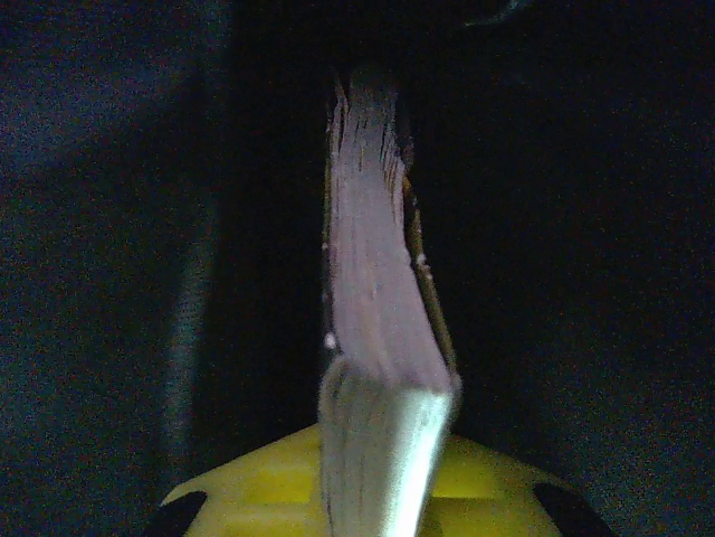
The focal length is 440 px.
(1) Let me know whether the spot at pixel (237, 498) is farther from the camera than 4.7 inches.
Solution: no
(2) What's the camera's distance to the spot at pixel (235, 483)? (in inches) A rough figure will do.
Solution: about 3 inches
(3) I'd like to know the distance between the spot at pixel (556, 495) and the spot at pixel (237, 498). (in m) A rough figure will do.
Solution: about 0.05 meters
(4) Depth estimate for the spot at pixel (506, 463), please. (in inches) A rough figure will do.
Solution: about 3 inches
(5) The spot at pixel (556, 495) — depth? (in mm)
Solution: about 60 millimeters
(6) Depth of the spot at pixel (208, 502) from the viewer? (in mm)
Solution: about 61 millimeters
